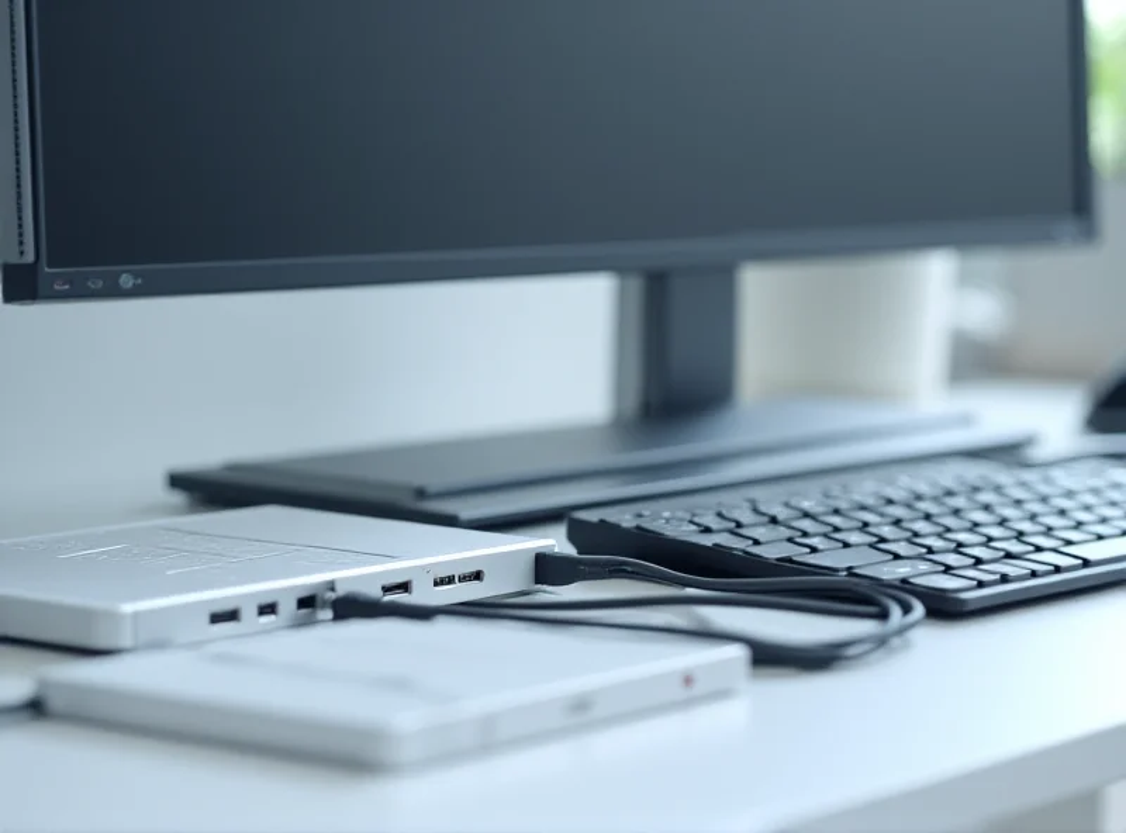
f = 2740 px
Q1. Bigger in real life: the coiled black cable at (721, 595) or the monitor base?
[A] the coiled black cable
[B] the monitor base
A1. B

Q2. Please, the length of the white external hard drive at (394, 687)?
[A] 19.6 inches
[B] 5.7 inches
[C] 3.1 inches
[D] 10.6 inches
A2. B

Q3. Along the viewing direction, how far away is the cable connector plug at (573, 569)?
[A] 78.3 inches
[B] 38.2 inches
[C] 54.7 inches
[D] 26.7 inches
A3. D

